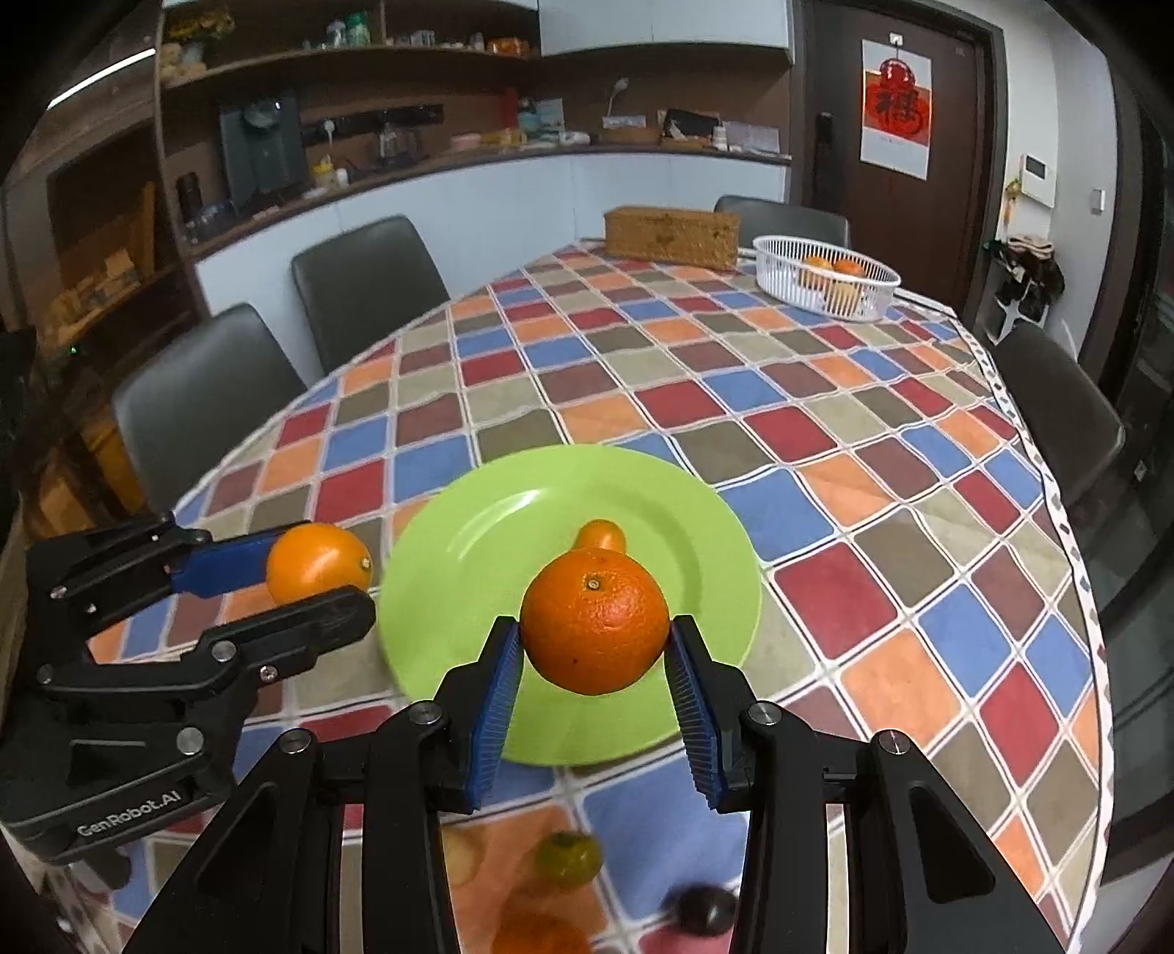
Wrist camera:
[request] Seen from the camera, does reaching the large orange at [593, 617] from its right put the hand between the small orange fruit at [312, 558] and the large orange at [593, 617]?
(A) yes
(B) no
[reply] B
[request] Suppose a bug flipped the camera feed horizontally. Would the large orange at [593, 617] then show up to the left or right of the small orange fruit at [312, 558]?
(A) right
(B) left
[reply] B
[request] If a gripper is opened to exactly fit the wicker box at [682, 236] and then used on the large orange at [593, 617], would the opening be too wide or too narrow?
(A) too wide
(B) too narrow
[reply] A
